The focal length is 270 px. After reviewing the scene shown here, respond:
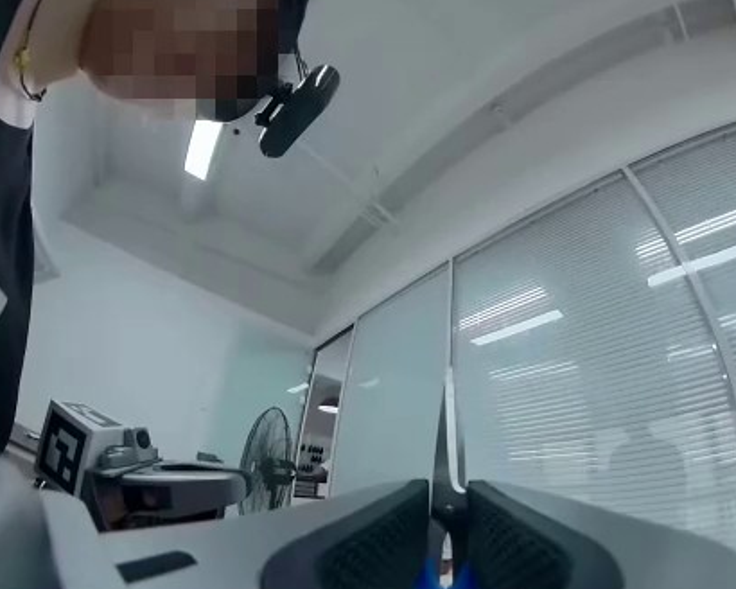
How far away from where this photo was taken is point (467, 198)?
175.6cm

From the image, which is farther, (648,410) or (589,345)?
(589,345)

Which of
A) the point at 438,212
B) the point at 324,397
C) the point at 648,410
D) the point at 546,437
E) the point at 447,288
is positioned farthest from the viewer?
the point at 324,397

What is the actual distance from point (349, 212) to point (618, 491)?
2714mm

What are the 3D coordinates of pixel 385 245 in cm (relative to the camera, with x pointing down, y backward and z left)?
(-44.8, -251.2, -14.6)

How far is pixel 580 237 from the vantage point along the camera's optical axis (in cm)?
92.6

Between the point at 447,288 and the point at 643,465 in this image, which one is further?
the point at 447,288

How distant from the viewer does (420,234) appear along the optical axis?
80.17 inches

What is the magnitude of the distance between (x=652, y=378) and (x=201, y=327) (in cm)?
307.3

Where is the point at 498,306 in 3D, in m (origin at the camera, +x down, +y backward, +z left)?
(0.038, -1.147, -0.588)

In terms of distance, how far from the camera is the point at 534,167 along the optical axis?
4.426 feet

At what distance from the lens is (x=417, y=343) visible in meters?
1.496

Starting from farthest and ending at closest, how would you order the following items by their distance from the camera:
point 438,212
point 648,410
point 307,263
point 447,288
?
point 307,263, point 438,212, point 447,288, point 648,410

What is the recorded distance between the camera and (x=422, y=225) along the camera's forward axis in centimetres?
209.1

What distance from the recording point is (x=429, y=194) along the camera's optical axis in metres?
2.260

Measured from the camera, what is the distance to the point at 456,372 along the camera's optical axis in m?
1.173

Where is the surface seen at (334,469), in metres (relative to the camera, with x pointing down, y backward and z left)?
(1.142, -1.611, 0.278)

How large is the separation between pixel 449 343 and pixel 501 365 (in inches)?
13.18

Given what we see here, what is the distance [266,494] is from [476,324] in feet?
5.038

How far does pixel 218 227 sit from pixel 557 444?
11.465 ft

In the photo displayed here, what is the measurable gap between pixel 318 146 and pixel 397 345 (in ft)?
5.776

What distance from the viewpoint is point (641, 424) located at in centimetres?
44.8

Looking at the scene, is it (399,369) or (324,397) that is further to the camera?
(324,397)
